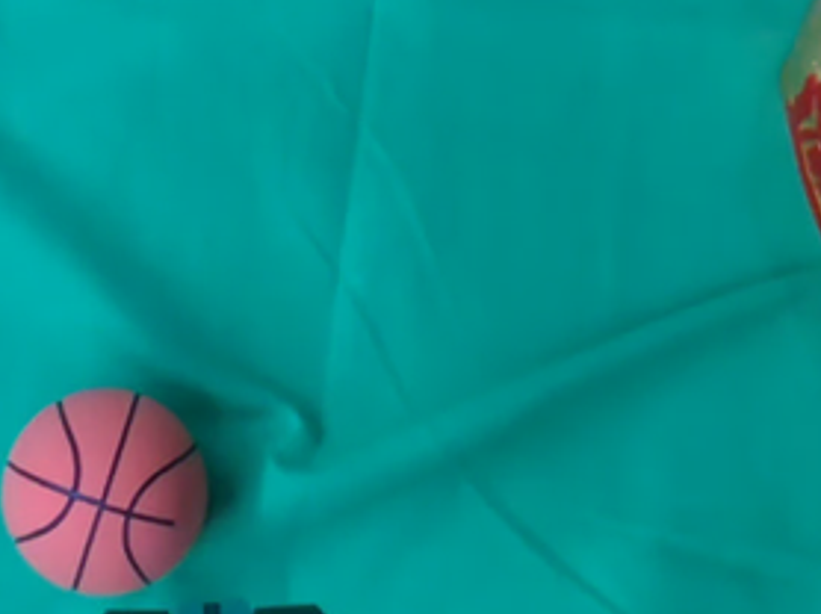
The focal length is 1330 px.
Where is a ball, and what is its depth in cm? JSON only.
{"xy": [104, 476], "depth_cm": 36.4}
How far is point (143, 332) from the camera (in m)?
0.417
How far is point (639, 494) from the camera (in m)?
0.416
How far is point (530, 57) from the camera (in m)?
0.418
